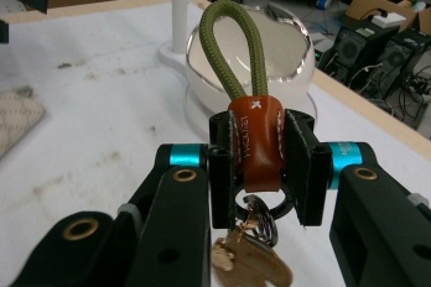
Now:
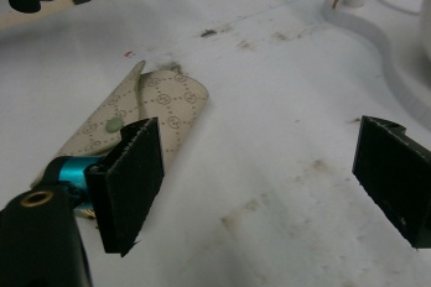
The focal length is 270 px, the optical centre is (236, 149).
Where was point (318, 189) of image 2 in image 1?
[109, 169]
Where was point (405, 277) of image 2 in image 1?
hidden
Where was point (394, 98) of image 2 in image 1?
[183, 114]
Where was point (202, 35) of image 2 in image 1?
[58, 67]
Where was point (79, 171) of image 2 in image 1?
on the gripper
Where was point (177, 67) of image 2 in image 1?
[30, 90]
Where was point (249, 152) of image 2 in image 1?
[68, 148]
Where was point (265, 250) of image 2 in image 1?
[59, 205]
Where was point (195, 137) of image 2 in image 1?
[29, 139]
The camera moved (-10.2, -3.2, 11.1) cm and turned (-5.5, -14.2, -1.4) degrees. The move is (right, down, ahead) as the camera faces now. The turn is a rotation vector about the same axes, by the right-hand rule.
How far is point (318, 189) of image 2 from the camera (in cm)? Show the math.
Match in image 1: (109, 169)
Lens distortion: small
Without the rotation = (109, 169) rotated by (5.5, 14.2, 1.4) degrees = (184, 140)
Shift in x = 184 - 318 = -134 px
Pixels from centre = 184 - 236 = -52 px
Depth = (focal length × move right - pixels from centre × move ahead) / shift = (270 × (-10.2) - (-52) × 11.1) / (-134) = (-2754 - (-577.2)) / (-134) = -2176.8 / (-134) = 16.2 cm
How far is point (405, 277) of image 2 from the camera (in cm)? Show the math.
Match in image 1: hidden, so can't triangulate
Depth by eye ≈ 12.9 cm
